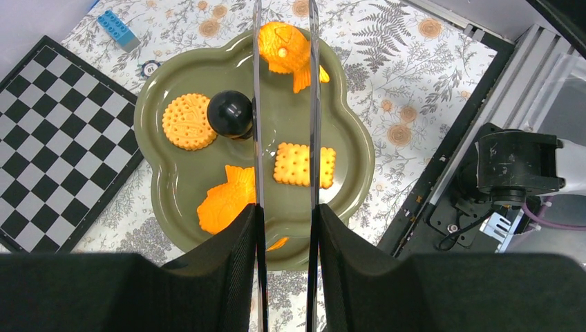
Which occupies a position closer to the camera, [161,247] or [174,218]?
[174,218]

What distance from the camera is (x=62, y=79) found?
53.5 centimetres

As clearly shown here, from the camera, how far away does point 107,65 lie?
0.560 metres

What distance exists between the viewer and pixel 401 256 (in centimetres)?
45.5

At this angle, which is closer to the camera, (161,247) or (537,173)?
(537,173)

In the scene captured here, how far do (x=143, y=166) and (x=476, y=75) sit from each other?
0.599 m

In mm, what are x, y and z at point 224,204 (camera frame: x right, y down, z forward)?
(-54, 27, 230)

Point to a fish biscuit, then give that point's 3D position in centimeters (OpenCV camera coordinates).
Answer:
(284, 45), at (-0.6, -7.8, 18.6)

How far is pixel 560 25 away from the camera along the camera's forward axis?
0.153m

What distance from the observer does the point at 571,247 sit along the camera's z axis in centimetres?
44.2

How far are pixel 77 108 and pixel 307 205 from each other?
50.5 centimetres

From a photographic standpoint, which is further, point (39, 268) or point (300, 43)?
point (300, 43)

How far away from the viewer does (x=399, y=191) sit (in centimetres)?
47.7

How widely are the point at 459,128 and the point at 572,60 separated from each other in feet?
0.744

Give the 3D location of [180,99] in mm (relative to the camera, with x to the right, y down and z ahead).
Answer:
(-95, -58, 246)

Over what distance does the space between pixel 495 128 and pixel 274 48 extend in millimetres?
454

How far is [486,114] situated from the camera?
0.497 metres

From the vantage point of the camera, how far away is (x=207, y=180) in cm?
24.4
